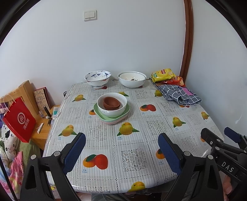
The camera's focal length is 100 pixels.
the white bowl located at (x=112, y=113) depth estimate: 0.348 meters
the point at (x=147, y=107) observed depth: 0.468 meters
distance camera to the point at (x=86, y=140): 0.322 meters
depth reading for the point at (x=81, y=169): 0.235 meters
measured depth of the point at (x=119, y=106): 0.386 meters
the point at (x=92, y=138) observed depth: 0.329 meters
